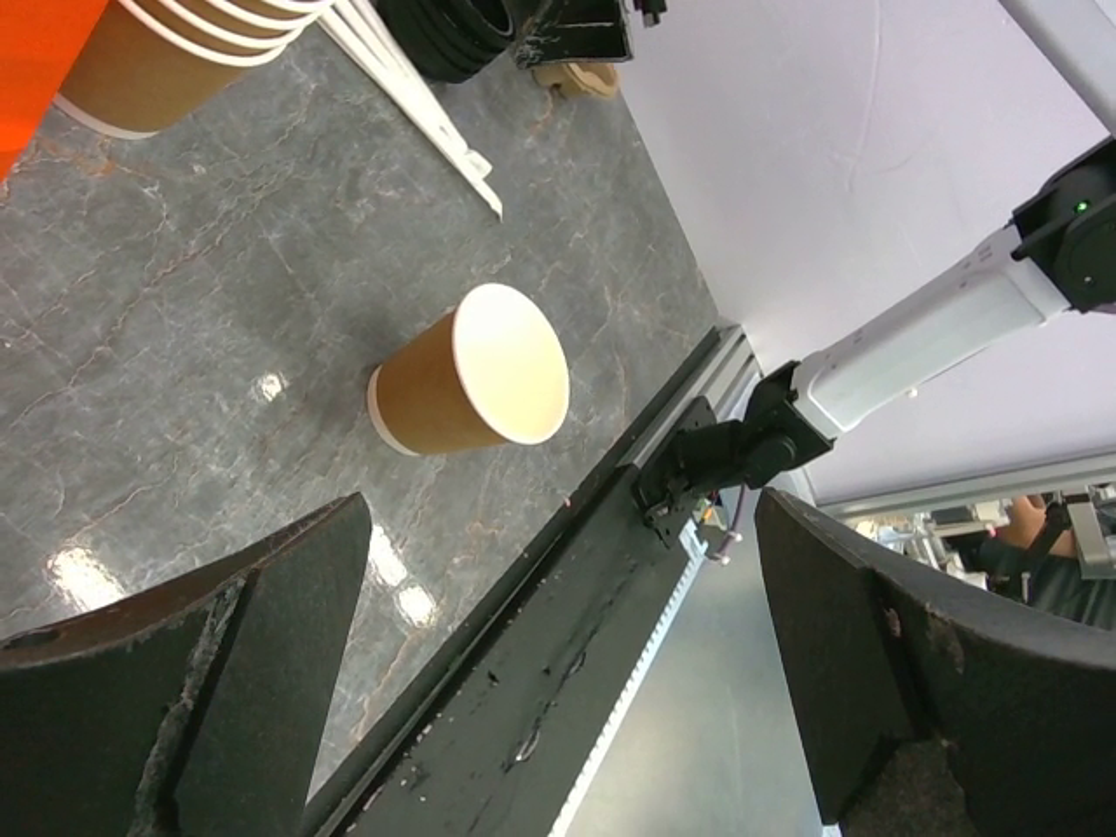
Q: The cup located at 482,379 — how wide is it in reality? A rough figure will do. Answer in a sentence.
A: The width across the cup located at 482,379 works out to 7 centimeters.
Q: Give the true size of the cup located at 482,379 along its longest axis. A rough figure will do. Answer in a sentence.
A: Measured along its longest side, the cup located at 482,379 is about 11 centimeters.
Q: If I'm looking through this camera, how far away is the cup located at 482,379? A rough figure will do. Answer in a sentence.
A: Relative to the camera, the cup located at 482,379 sits at a depth of 34 centimeters.
